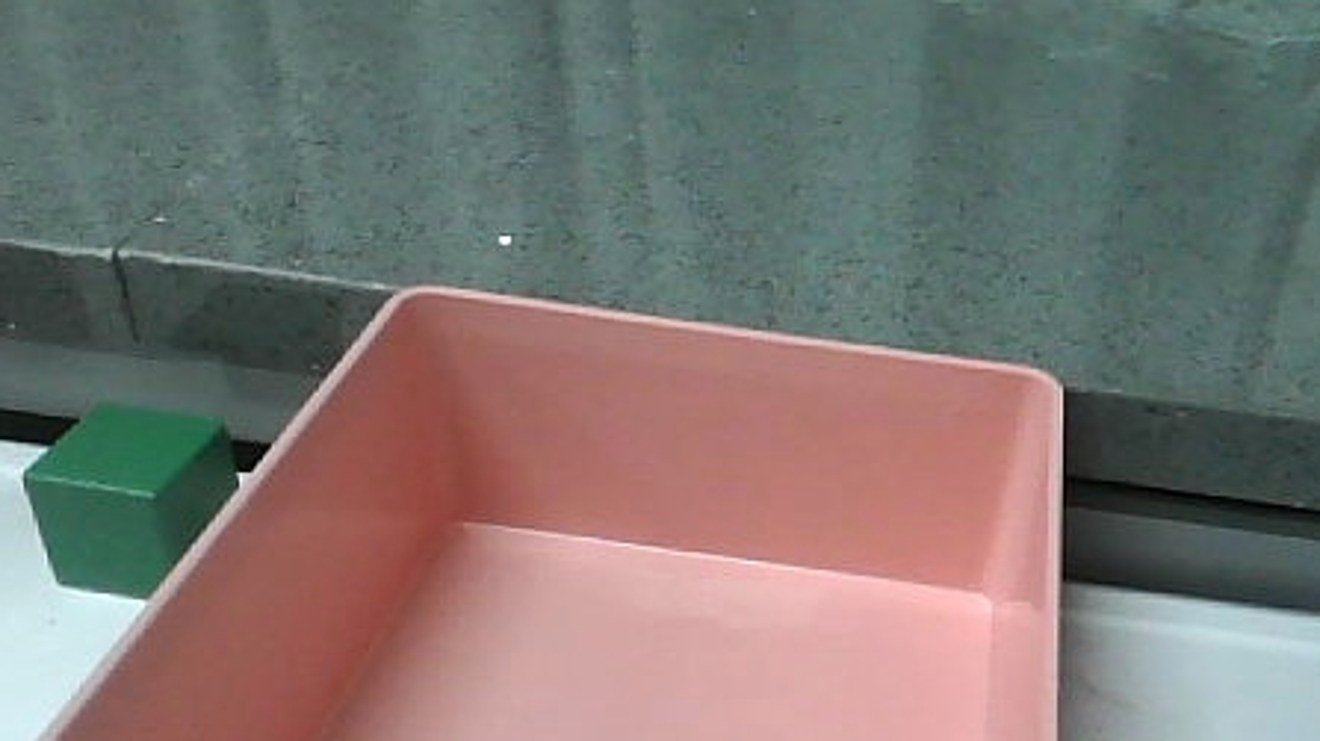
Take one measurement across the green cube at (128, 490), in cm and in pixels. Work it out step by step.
Actual size ≈ 7.2 cm
Edge pixels: (54, 564), (203, 416)
Size in pixels = √((203 − 54)² + (564 − 416)²) = 210 px
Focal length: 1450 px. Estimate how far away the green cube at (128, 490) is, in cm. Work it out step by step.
Distance = focal length × actual size ÷ size in pixels = 1450 × 7.2 ÷ 210 = 49.7 cm
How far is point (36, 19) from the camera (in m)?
0.682
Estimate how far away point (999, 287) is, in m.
0.584
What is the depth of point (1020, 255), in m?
0.610
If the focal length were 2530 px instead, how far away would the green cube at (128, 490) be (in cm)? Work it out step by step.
Distance = focal length × actual size ÷ size in pixels = 2530 × 7.2 ÷ 210 = 86.7 cm
